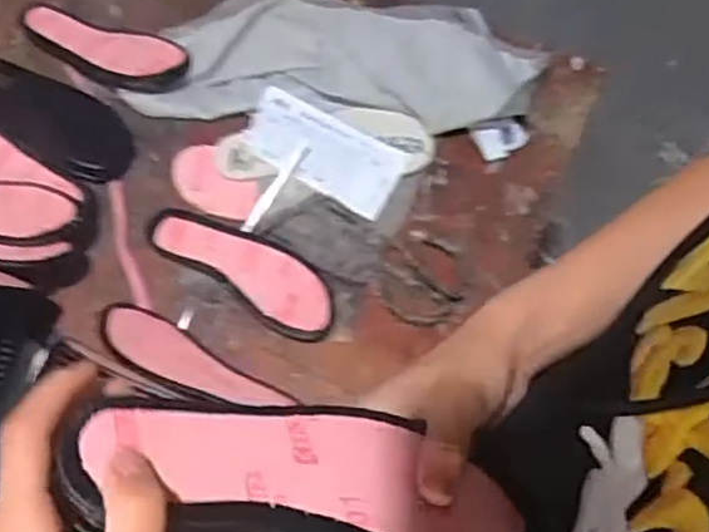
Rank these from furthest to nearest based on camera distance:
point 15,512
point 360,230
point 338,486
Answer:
point 360,230 > point 338,486 > point 15,512

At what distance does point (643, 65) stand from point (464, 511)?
5.926ft

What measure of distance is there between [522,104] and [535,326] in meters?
0.519

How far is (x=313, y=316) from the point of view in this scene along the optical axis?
2.660ft

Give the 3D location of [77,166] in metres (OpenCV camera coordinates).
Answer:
(-0.314, -0.114, 0.842)

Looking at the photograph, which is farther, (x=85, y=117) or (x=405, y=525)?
(x=85, y=117)

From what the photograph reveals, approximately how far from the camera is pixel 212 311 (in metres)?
0.809

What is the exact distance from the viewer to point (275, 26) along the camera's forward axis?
93.3cm

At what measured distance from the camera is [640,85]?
1975 millimetres

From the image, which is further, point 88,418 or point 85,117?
point 85,117

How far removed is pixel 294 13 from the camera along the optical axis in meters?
0.948

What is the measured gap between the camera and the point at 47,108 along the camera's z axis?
33.96 inches

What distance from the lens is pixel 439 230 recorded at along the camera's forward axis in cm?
85.8

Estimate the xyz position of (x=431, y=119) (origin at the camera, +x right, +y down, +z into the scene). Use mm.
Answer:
(84, -165, 894)

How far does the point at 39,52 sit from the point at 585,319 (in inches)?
29.07

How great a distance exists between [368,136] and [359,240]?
0.123 m

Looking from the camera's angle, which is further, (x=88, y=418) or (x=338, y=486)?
(x=338, y=486)

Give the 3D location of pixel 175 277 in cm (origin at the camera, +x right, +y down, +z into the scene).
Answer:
(-19.4, 1.3, 81.8)

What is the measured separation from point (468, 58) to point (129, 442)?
730mm

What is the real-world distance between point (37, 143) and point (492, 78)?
53.5 cm

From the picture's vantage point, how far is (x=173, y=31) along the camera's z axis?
927 mm

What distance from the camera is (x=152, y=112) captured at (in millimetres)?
889

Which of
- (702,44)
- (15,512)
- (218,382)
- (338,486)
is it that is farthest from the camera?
(702,44)
